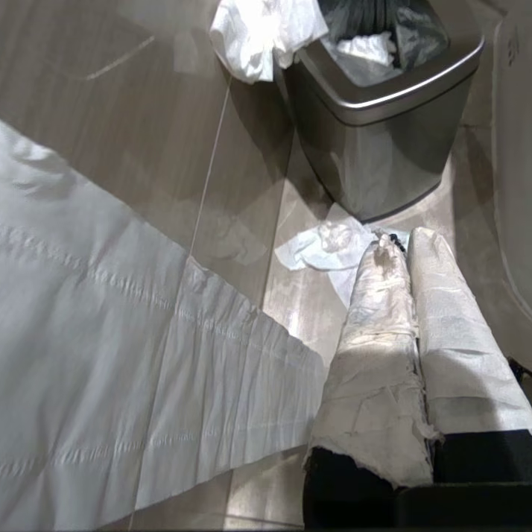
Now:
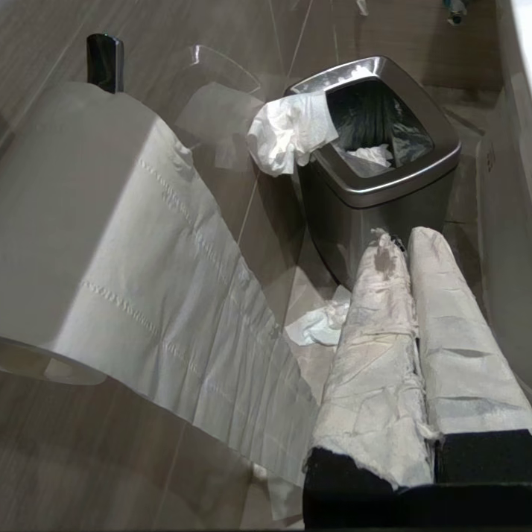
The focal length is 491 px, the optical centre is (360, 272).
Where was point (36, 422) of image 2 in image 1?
out of view
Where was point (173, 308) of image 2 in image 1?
[67, 403]
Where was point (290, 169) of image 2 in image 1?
[268, 74]
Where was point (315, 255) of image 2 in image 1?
[306, 166]
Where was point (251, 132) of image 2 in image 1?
[215, 26]
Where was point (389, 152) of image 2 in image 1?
[392, 43]
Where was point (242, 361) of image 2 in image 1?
[205, 379]
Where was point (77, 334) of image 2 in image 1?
out of view
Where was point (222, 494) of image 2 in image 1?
hidden
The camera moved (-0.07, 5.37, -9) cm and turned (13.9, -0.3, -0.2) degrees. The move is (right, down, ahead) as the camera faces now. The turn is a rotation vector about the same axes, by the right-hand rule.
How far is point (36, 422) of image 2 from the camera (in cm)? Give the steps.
Same point in image 1: out of view, so can't triangulate
Depth: about 28.4 cm
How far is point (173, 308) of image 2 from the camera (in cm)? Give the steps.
Same point in image 1: (67, 403)
Lens distortion: small
Corrected for the turn = (67, 403) rotated by (-13.9, 0.3, 0.2) degrees = (40, 540)
Disparity in y = 540 - 308 = 232 px
Pixels from centre = 540 - 272 = 268 px
Depth = (focal length * move down - pixels from centre * move ahead) / disparity = (491 * 5.37 - 268 * (-9)) / 232 = (2636.67 - (-2412)) / 232 = 5048.67 / 232 = 21.8 cm
